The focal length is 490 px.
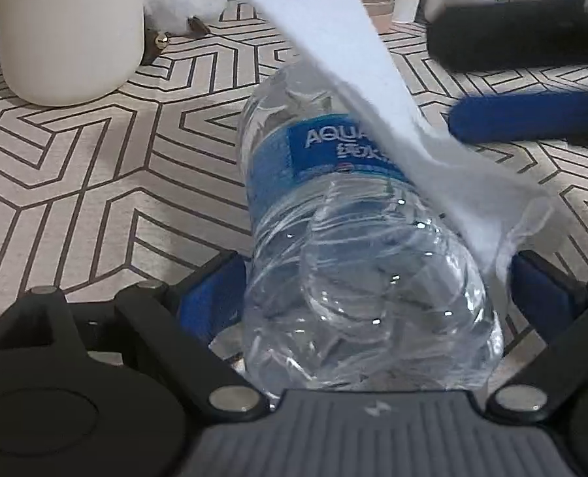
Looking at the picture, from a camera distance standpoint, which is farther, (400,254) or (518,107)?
(518,107)

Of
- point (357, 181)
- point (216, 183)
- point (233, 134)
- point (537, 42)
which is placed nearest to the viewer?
point (537, 42)

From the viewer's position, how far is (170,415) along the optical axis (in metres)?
0.064

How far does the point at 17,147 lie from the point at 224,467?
22.0cm

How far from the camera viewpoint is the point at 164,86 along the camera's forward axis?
273 mm

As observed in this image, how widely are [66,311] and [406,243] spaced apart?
7.5 centimetres

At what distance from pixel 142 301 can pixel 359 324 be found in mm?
47

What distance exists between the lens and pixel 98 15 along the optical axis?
0.713 ft

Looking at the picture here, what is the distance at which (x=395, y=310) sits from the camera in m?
0.109

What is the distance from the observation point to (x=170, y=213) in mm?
199

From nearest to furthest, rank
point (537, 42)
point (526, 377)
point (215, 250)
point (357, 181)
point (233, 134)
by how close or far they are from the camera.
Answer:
1. point (526, 377)
2. point (537, 42)
3. point (357, 181)
4. point (215, 250)
5. point (233, 134)

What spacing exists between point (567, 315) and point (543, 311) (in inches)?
0.50

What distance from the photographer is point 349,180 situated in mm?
123

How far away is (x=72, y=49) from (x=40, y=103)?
0.040 meters

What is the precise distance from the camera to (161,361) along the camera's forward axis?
77mm

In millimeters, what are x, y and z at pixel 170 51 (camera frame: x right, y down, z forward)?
(-87, -122, 307)

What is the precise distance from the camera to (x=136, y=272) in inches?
6.91

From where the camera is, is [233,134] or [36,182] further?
[233,134]

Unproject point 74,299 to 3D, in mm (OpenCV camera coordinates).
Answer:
(-79, 24, 163)

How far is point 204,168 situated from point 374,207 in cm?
12.5

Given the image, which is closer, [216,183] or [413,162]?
[413,162]

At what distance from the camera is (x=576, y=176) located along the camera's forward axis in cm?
24.6

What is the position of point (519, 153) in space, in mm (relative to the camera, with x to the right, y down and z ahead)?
(130, -47, 258)
